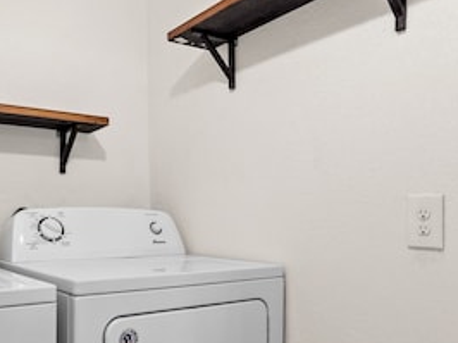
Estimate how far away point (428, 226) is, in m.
1.166
